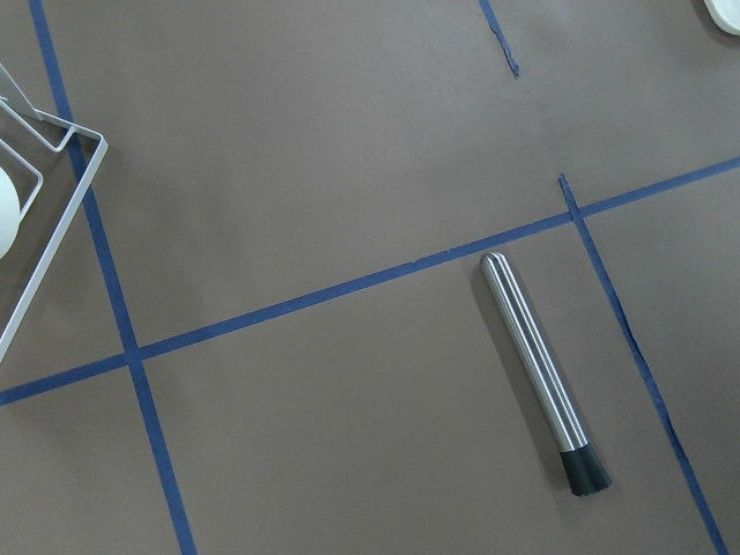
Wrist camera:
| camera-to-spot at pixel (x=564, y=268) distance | 487 millimeters |
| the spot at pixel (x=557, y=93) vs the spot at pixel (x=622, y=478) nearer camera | the spot at pixel (x=622, y=478) |
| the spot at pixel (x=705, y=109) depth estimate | 559 millimeters |
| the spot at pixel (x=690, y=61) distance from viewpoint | 570 millimeters |
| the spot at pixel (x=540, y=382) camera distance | 446 millimeters |
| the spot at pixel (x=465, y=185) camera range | 488 millimeters |
